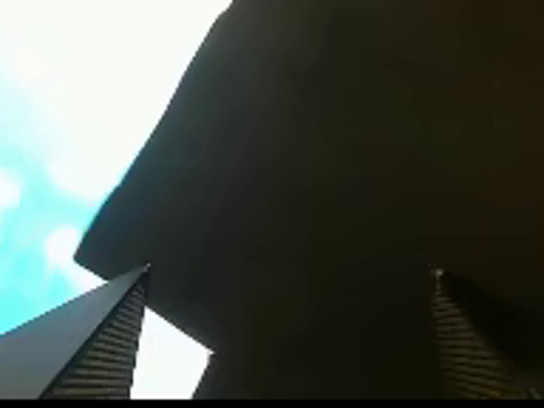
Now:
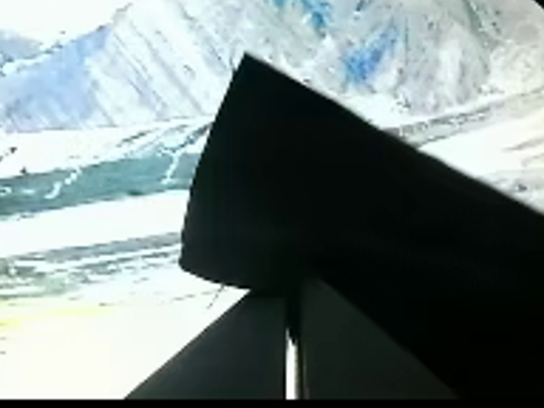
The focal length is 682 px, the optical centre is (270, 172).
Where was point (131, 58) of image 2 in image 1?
out of view
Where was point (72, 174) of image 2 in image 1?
out of view
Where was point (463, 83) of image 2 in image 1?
out of view
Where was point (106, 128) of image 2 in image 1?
out of view
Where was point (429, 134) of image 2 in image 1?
out of view
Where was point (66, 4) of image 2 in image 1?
out of view
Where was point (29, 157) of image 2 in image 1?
out of view
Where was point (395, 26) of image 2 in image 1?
out of view
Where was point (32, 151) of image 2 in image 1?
out of view
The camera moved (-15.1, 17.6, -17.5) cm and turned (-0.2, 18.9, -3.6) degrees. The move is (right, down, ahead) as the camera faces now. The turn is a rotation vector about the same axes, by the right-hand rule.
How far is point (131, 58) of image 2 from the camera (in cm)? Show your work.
Same point in image 1: out of view, so can't triangulate
Estimated depth ≈ 33.3 cm
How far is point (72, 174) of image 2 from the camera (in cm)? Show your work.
Same point in image 1: out of view, so can't triangulate
Estimated depth ≈ 31.9 cm
